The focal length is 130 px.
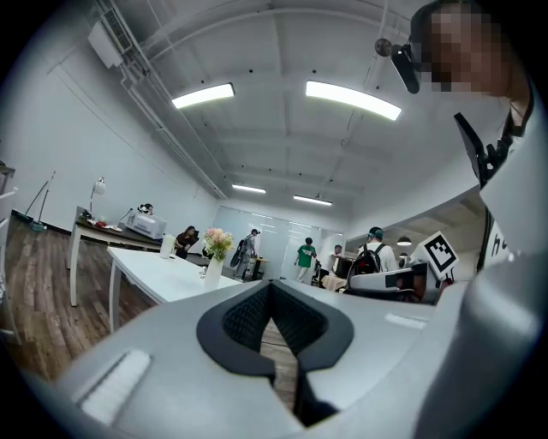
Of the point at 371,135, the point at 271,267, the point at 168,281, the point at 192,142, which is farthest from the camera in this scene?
the point at 271,267

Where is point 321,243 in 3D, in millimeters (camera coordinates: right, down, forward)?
(1927, 1054, 4787)

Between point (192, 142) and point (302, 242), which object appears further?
point (302, 242)

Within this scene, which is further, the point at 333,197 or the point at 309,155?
the point at 333,197

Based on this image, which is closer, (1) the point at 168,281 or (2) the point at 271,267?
(1) the point at 168,281

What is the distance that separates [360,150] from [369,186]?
5.315 feet

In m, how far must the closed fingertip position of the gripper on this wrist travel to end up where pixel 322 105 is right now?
3.161

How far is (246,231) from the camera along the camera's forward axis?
16.971 ft

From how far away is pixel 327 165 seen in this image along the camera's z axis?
3.621 meters

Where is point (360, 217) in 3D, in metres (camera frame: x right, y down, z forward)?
(3.164, 0.015, 4.068)

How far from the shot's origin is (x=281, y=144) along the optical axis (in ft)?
10.165

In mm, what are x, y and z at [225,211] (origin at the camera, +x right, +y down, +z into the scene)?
(-2071, -250, 5555)

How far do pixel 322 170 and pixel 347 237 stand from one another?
9.321 feet

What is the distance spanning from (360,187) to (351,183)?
41.8cm

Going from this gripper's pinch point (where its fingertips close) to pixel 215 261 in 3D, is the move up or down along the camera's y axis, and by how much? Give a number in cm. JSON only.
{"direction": "down", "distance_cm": 16.6}

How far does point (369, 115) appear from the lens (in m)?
1.811

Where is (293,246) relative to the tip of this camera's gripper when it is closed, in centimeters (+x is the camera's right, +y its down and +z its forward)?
(80.6, 108.5, 473.5)

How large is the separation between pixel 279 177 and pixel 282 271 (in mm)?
3497

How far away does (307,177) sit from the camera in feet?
14.643

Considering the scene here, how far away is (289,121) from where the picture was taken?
2.613 meters

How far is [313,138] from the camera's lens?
2.947 m

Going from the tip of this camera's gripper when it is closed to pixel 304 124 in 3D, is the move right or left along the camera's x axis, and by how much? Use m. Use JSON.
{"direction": "right", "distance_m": 0.749}

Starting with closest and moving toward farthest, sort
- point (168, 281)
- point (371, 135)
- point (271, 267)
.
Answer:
1. point (168, 281)
2. point (371, 135)
3. point (271, 267)

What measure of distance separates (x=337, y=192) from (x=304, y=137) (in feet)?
7.771

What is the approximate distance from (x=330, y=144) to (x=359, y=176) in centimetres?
157.4

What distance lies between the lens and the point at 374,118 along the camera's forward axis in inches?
71.59

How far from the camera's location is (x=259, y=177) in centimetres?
475.5
